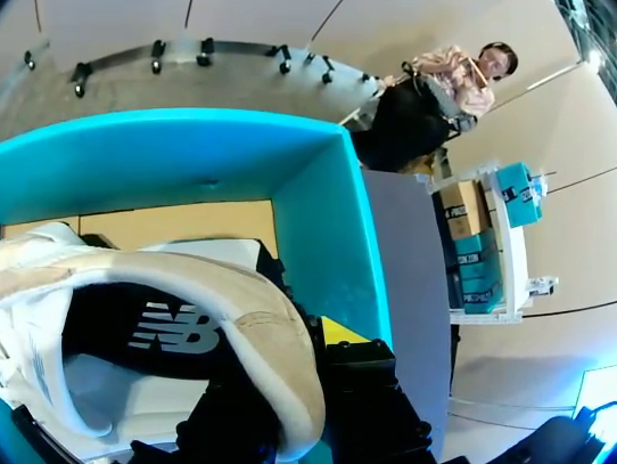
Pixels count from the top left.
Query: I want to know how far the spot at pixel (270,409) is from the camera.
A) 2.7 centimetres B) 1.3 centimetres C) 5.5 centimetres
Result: C)
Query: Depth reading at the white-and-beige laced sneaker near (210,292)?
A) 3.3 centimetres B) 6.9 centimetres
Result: B)
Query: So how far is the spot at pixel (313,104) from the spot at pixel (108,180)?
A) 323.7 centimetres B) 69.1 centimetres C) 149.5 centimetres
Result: C)
